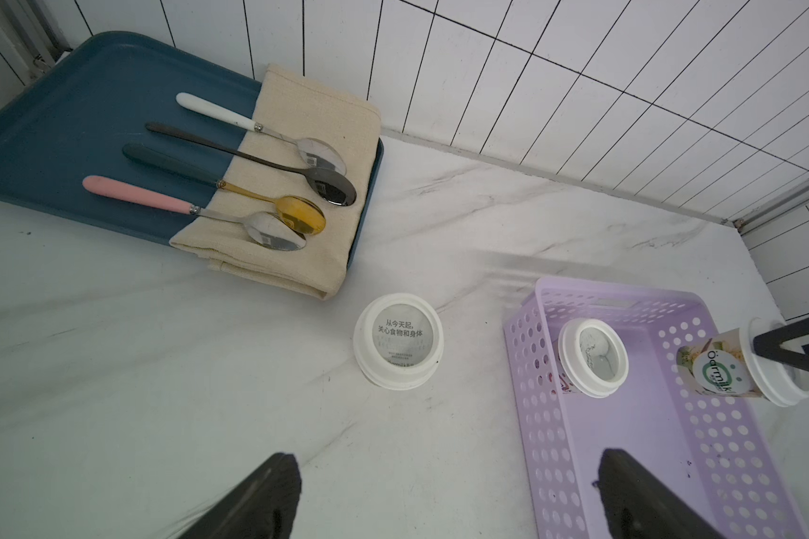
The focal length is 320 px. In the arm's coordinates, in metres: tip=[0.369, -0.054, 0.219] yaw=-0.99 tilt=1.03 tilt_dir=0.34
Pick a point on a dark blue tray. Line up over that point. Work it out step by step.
Dark blue tray: pixel (66, 119)
Spot straight below the gripper: (345, 471)
Error right in the image ≈ -0.290 m
Error up in the image ≈ 0.267 m
Image right, in the arm's axes = (cos(yaw), sin(yaw)) = (cos(-0.99), sin(-0.99)) = (0.549, -0.836)
Image up, in the arm's axes = (-sin(yaw), cos(yaw)) = (0.836, 0.549)
Move = error right × image right + error up × image up = -0.290 × (0.549, -0.836) + 0.267 × (0.836, 0.549) = (0.064, 0.389) m
Target = tip + move = (0.369, -0.054) + (0.064, 0.389) = (0.433, 0.335) m
Distance to move = √(0.064² + 0.389²) = 0.394 m
Lined up already (within 0.02 m)? 0.394 ≥ 0.02, so no
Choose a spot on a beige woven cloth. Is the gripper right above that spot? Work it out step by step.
Beige woven cloth: pixel (313, 119)
Spot straight below the gripper: (345, 471)
Error right in the image ≈ -0.087 m
Error up in the image ≈ 0.337 m
Image right, in the arm's axes = (cos(yaw), sin(yaw)) = (cos(-0.99), sin(-0.99)) = (0.549, -0.836)
Image up, in the arm's axes = (-sin(yaw), cos(yaw)) = (0.836, 0.549)
Move = error right × image right + error up × image up = -0.087 × (0.549, -0.836) + 0.337 × (0.836, 0.549) = (0.234, 0.258) m
Target = tip + move = (0.369, -0.054) + (0.234, 0.258) = (0.603, 0.204) m
Distance to move = √(0.234² + 0.258²) = 0.348 m
Lined up (within 0.02 m)? 0.348 ≥ 0.02, so no
